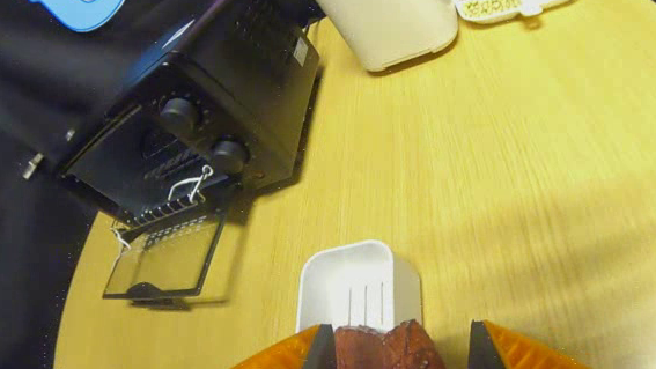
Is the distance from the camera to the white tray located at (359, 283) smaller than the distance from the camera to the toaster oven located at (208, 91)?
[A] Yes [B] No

A

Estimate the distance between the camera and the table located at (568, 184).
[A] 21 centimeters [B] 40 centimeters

A

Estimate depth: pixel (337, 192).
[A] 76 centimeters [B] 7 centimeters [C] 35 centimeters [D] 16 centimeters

C

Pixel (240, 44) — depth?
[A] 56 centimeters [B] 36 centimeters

B

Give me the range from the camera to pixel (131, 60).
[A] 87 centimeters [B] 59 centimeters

A

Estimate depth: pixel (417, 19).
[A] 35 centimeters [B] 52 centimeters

A

